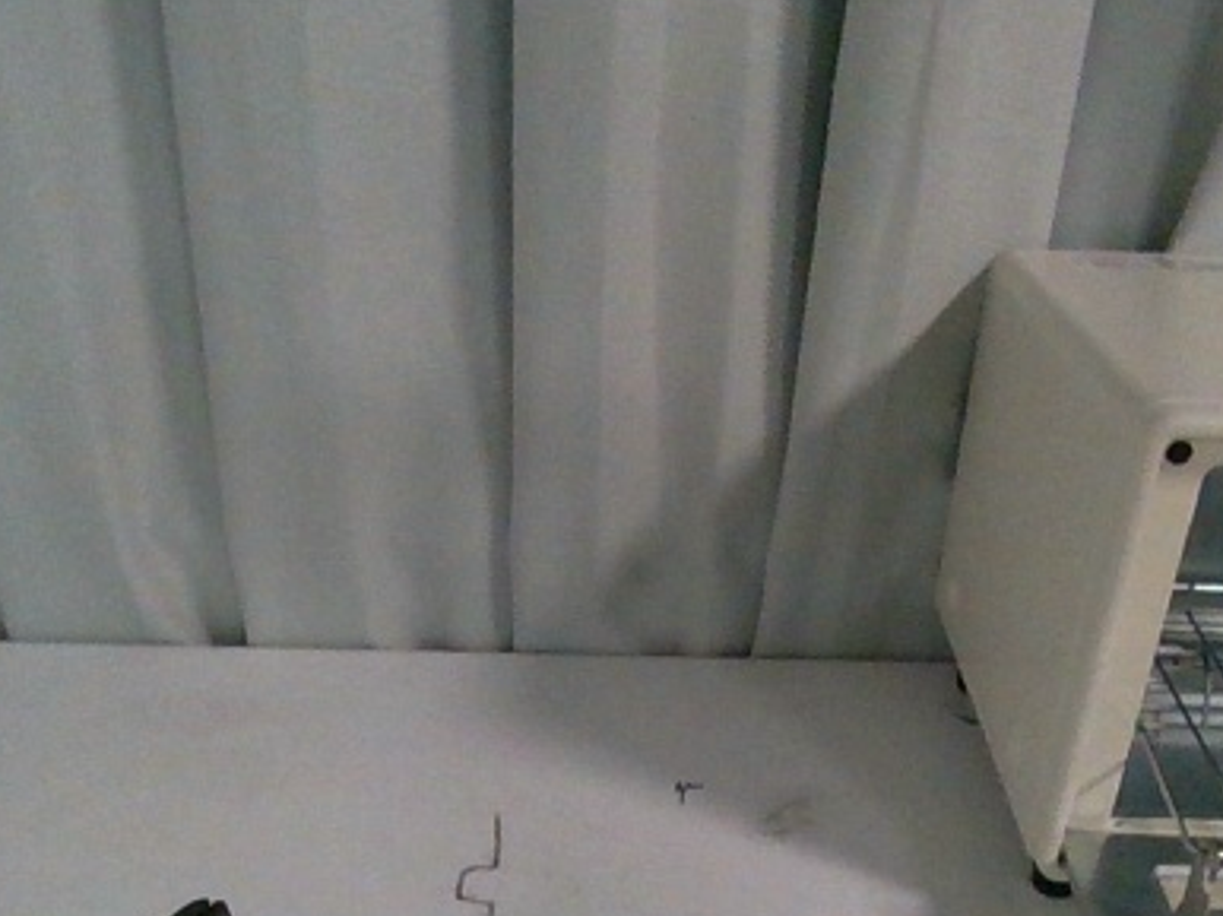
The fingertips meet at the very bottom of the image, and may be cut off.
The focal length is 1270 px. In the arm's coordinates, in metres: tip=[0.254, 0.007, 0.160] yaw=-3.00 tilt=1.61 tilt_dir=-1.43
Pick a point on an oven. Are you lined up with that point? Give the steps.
Oven: pixel (1123, 502)
Going straight down, the gripper lands: below the image
Error right in the image ≈ 0.152 m
Error up in the image ≈ 0.282 m
Image right, in the arm's axes = (cos(yaw), sin(yaw)) = (cos(-3.00), sin(-3.00)) = (-0.990, -0.141)
Image up, in the arm's axes = (-sin(yaw), cos(yaw)) = (0.141, -0.990)
Move = error right × image right + error up × image up = 0.152 × (-0.990, -0.141) + 0.282 × (0.141, -0.990) = (-0.111, -0.301) m
New position = tip + move = (0.254, 0.007) + (-0.111, -0.301) = (0.143, -0.294) m
Length of the move = √((-0.111)² + (-0.301)²) = 0.321 m
Lined up (within 0.02 m)? 0.321 ≥ 0.02, so no
